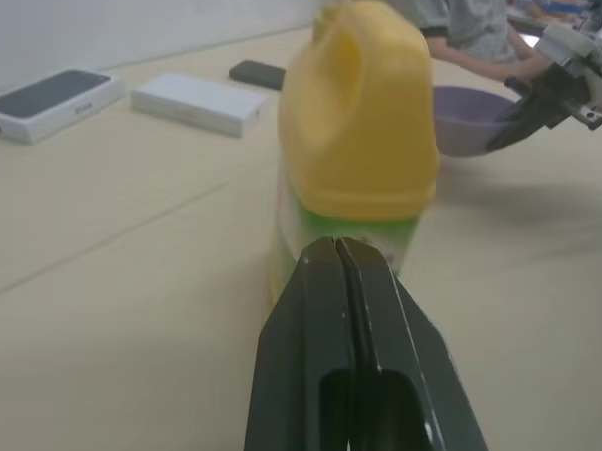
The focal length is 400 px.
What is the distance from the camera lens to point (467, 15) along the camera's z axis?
3.212 feet

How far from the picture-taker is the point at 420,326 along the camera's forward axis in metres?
0.06

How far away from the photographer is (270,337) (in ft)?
0.21

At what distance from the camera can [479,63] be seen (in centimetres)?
96.0

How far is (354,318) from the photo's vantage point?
6.5 centimetres

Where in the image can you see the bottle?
[357, 126]

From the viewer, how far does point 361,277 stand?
7.0 cm

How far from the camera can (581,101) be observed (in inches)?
13.74

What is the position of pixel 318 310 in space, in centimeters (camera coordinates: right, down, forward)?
(0.3, 1.4, 6.4)

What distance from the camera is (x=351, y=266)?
75mm

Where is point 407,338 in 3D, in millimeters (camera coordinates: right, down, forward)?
(17, 18, 61)

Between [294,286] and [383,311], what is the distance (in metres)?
0.02
